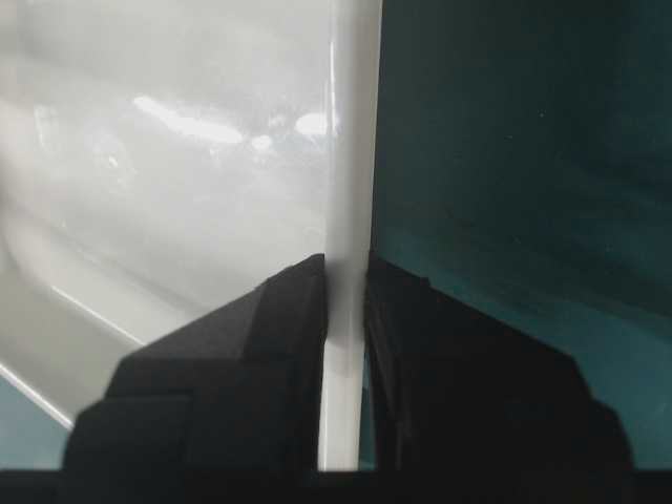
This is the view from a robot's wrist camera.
Query: Taking 9 centimeters as the threshold, is pixel (x=404, y=150) beyond it from the camera? (yes/no)
Result: yes
Query: As seen in the photo, which lies farther from the camera: pixel (x=497, y=217) or pixel (x=632, y=140)? Answer in a sentence.
Result: That's pixel (x=497, y=217).
Query: What is the distance between the camera and pixel (x=570, y=49)? Tell me briefly.
Result: Maybe 13.2 centimeters.
Query: Estimate the camera's range to pixel (x=570, y=143). Tell me briefly.
Result: Somewhere near 13.9 centimeters.
Query: Depth to pixel (x=488, y=113), please. Answer in a sentence.
Result: The depth is 14.7 centimeters.
Query: How far away does pixel (x=395, y=24) sit from the point where this was shot? Tell me briefly.
Result: Maybe 15.1 centimeters.
Query: How far apart are pixel (x=570, y=143) and pixel (x=395, y=24) in real space, point to point? Tell me briefly.
Result: Close to 4.6 centimeters.
Query: Give the 3D distance separating pixel (x=632, y=140) and pixel (x=488, y=113). Tell me briefly.
Result: Straight line: 3.0 centimeters.
